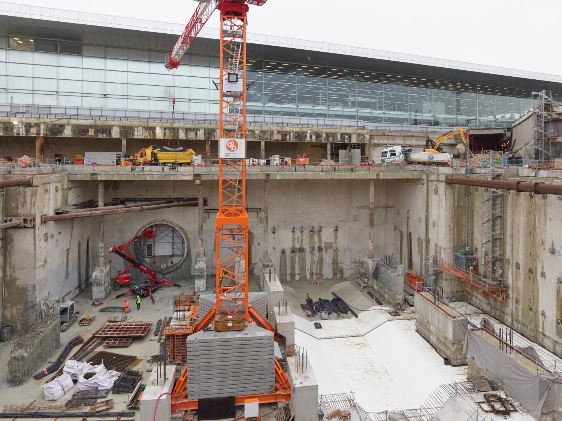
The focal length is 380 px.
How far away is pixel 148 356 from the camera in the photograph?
52.7ft

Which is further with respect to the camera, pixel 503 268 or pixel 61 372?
pixel 503 268

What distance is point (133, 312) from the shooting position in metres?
20.8

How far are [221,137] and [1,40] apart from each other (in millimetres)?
28643

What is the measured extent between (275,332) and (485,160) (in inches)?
696

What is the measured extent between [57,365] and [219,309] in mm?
7206

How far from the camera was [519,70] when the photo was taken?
148ft

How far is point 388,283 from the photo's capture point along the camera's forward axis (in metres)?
23.0

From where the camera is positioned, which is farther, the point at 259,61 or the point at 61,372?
the point at 259,61

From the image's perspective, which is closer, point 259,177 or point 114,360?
point 114,360

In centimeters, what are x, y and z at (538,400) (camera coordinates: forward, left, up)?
(1180, -801, -594)

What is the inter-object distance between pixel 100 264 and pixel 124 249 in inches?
85.5

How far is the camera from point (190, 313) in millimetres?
16547

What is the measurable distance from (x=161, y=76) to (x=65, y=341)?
83.2 ft

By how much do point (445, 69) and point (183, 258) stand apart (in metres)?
33.6

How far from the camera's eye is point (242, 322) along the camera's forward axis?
13250 mm

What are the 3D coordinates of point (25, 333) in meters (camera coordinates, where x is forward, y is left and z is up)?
(17.48, 11.78, -5.69)

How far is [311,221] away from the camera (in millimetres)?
28625

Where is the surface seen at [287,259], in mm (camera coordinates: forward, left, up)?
(28312, -490, -3694)

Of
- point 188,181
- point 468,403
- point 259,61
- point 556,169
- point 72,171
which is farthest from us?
point 259,61

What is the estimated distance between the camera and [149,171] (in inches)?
917

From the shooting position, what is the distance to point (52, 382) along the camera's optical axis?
43.8 feet

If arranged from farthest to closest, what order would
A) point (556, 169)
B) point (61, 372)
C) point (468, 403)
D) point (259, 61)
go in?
point (259, 61), point (556, 169), point (61, 372), point (468, 403)
